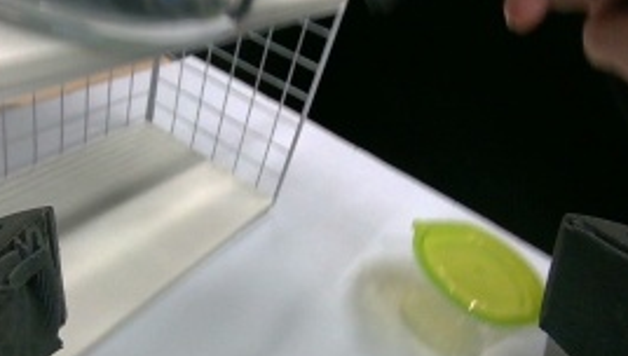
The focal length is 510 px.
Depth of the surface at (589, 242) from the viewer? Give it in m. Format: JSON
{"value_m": 0.084}
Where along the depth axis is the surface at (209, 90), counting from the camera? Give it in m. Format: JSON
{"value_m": 0.594}
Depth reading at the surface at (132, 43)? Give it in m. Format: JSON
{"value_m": 0.191}
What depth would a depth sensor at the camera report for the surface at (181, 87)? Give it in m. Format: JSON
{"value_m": 0.579}
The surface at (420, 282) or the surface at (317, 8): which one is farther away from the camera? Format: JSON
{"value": "surface at (420, 282)"}
